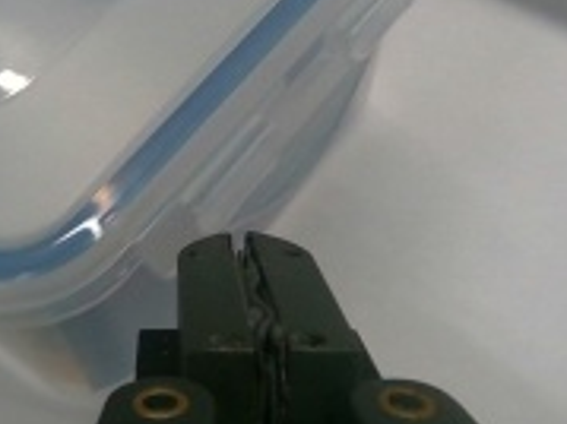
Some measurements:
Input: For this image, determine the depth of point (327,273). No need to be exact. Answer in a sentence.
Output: Point (327,273) sits 0.16 m from the camera.
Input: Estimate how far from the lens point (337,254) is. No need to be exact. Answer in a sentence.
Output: Relative to the camera, point (337,254) sits at a depth of 0.17 m.
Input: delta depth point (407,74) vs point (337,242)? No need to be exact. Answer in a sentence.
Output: Relative to the camera, point (407,74) is deeper than point (337,242) by 0.03 m.
